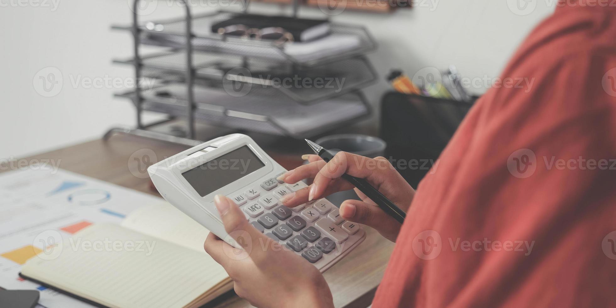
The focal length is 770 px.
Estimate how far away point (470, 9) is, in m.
1.206
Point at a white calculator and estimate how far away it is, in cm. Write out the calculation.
Pixel: (253, 198)
Opposite edges: (164, 159), (356, 244)
Size in pixels = sqrt((356 - 164)^2 + (244 - 159)^2) = 210 px
Physical size ≈ 19.5 cm
Distance from the camera = focal length * physical size / size in pixels = 770 * 19.5 / 210 = 71.5 cm
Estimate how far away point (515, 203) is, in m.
0.475
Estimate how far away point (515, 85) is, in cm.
46.9
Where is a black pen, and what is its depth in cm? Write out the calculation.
Pixel: (363, 186)
Opposite edges: (304, 139), (403, 219)
Size in pixels = sqrt((403 - 304)^2 + (219 - 139)^2) = 127 px
Physical size ≈ 12.0 cm
Distance from the camera = focal length * physical size / size in pixels = 770 * 12.0 / 127 = 72.8 cm
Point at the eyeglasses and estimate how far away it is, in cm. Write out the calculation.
Pixel: (258, 33)
Opposite edges: (218, 29), (292, 37)
Size in pixels = sqrt((292 - 218)^2 + (37 - 29)^2) = 74 px
Physical size ≈ 11.2 cm
Distance from the camera = focal length * physical size / size in pixels = 770 * 11.2 / 74 = 116.5 cm
